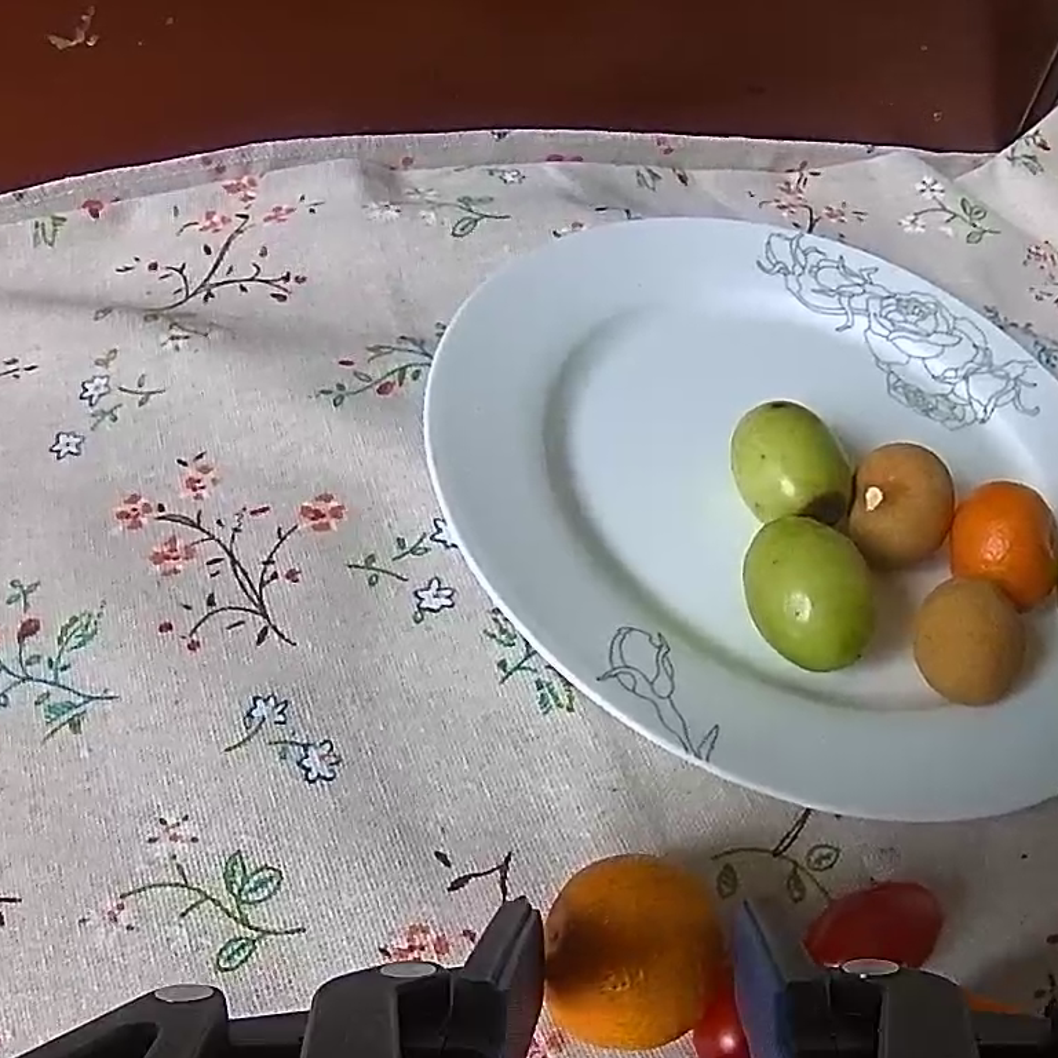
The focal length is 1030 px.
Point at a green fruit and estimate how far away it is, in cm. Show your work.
Pixel: (805, 576)
Edge pixels: (807, 518), (807, 668)
Apparent size = 668 − 518 = 150 px
Real size ≈ 3.3 cm
Distance = focal length × real size / apparent size = 1030 × 3.3 / 150 = 22.7 cm
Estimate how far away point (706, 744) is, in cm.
20.0
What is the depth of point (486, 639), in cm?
21.9
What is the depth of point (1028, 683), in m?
0.235
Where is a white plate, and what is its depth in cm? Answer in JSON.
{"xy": [590, 389], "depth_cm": 26.1}
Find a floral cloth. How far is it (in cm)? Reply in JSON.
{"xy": [17, 638], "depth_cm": 19.3}
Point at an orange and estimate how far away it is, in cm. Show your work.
Pixel: (637, 942)
Edge pixels: (635, 854), (635, 1049)
Apparent size = 1049 − 854 = 195 px
Real size ≈ 3.1 cm
Distance = focal length × real size / apparent size = 1030 × 3.1 / 195 = 16.4 cm
